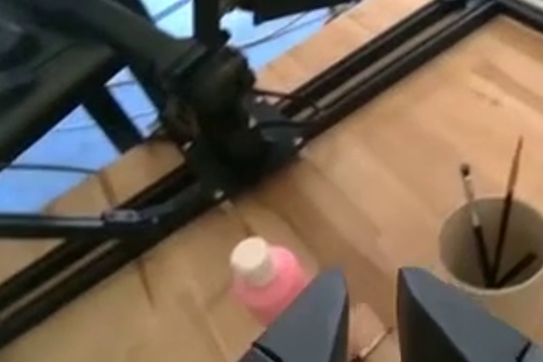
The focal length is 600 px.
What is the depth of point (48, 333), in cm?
63.8
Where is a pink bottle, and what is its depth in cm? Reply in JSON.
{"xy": [268, 272], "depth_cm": 40.9}
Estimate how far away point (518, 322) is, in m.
0.433
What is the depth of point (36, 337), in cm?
64.2
